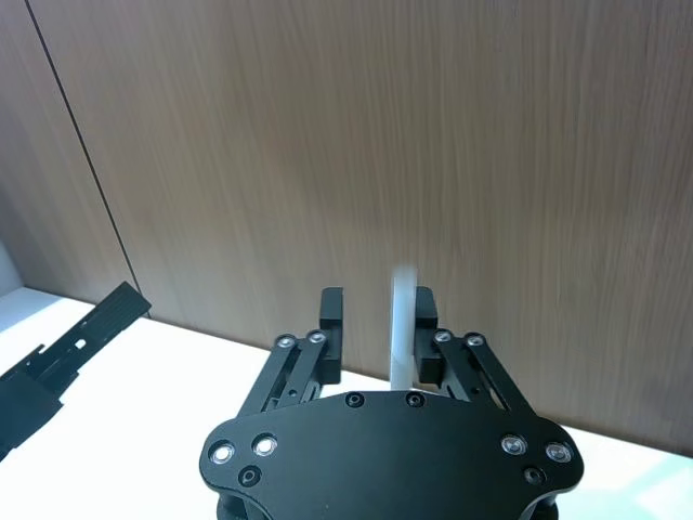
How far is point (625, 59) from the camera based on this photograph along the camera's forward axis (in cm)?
23.3

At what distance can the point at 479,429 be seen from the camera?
0.111 meters

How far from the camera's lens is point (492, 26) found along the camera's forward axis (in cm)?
25.8

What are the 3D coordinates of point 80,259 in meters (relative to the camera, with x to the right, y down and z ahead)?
(-0.403, -0.001, 0.634)

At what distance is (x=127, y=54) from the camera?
41.0 cm

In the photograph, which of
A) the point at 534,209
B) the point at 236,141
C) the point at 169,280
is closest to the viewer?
the point at 534,209

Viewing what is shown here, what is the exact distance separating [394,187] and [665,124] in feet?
0.564

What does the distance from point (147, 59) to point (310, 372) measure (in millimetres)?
385

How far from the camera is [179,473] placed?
36.4 cm

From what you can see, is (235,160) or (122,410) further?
(122,410)

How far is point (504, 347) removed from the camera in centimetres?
33.9

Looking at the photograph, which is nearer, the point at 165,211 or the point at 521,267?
the point at 521,267

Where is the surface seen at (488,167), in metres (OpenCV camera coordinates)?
(0.096, -0.063, 0.291)

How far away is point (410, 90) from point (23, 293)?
798 millimetres

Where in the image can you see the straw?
(404, 325)

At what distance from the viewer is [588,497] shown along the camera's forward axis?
11.07 inches

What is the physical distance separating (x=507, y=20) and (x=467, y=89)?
1.75 inches

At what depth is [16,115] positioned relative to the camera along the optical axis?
1.818ft
